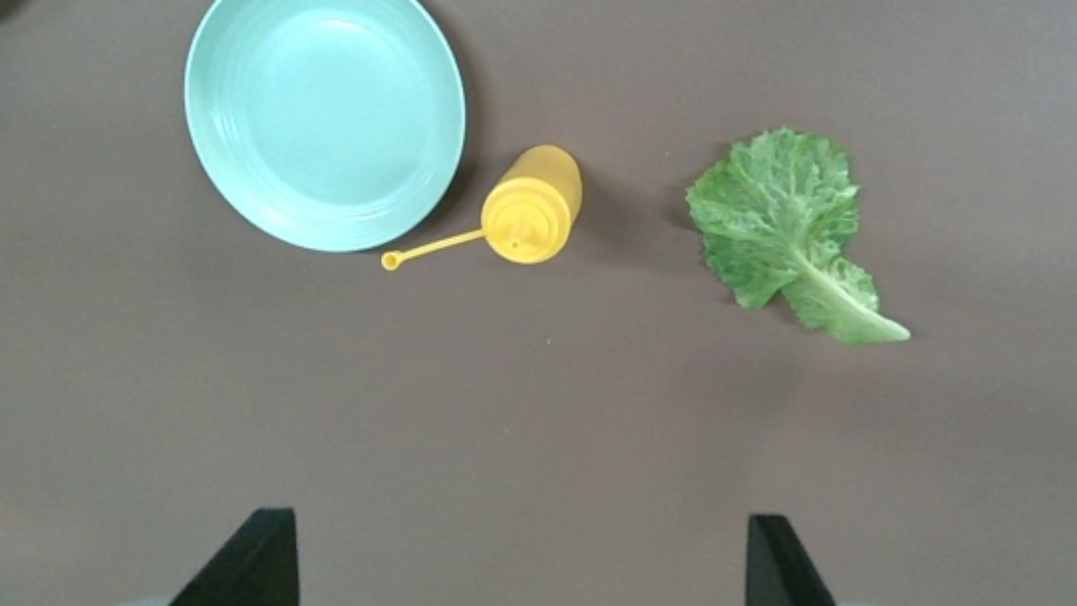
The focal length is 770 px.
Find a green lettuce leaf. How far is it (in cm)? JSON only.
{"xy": [775, 217], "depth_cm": 52.0}
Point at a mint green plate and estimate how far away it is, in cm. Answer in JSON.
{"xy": [324, 90], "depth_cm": 53.9}
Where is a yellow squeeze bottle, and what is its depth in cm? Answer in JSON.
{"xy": [531, 207], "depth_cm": 40.3}
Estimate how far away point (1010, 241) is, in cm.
52.9
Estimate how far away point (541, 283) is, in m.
0.57
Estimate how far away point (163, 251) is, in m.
0.59
